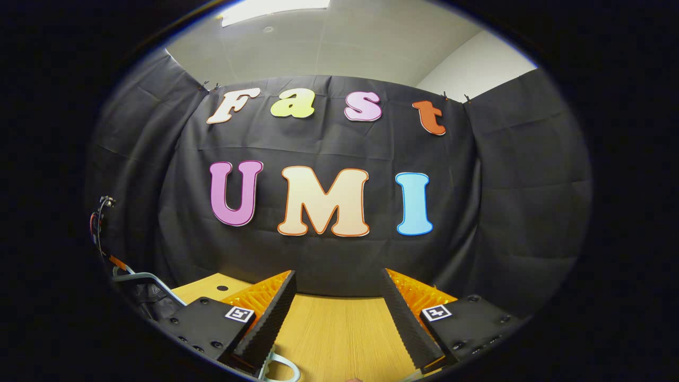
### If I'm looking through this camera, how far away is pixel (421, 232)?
66.9 centimeters.

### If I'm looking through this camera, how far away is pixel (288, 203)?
64.2 centimeters.

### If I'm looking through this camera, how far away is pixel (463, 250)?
69.6 centimeters.

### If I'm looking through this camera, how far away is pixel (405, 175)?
71.1 centimeters.

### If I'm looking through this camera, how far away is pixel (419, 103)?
79.3 centimeters.

